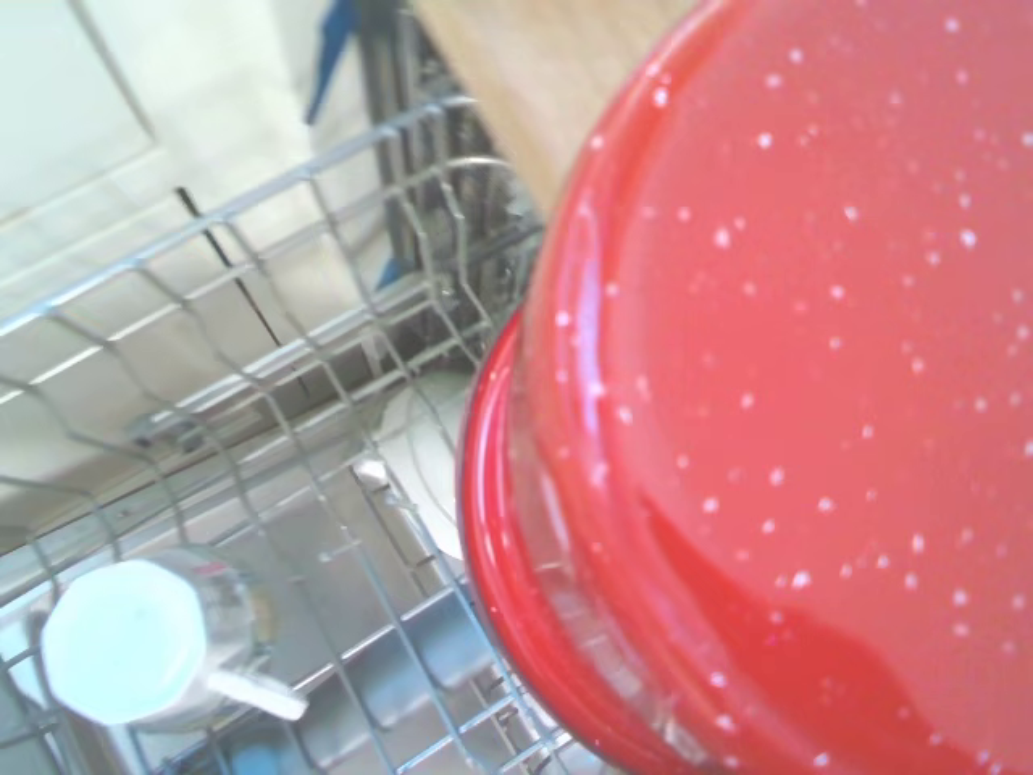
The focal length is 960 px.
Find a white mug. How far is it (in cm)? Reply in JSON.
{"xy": [155, 641], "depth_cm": 36.1}
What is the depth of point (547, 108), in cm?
21.0
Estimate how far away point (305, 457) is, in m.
0.481
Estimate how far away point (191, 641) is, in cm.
36.5
